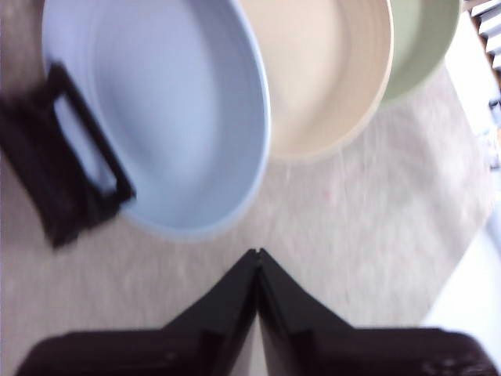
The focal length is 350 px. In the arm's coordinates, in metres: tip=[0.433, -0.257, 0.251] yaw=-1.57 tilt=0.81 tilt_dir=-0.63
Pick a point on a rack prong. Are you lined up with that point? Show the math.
Rack prong: at (63, 180)
Where the gripper would land, going straight down: (117, 282)
Error right in the picture ~ -0.054 m
Error up in the picture ~ 0.074 m
Picture right, in the arm's axes = (cos(yaw), sin(yaw)) = (cos(-1.57), sin(-1.57)) = (0.001, -1.000)
Picture up, in the arm's axes = (-sin(yaw), cos(yaw)) = (1.000, 0.001)
Move = error right * picture right + error up * picture up = -0.054 * (0.001, -1.000) + 0.074 * (1.000, 0.001) = (0.074, 0.054) m
Goal = tip + move = (0.433, -0.257) + (0.074, 0.054) = (0.507, -0.203) m
Length of the move = sqrt(0.074**2 + 0.054**2) = 0.092 m
Lined up (within 0.02 m)? 0.092 >= 0.02, so no
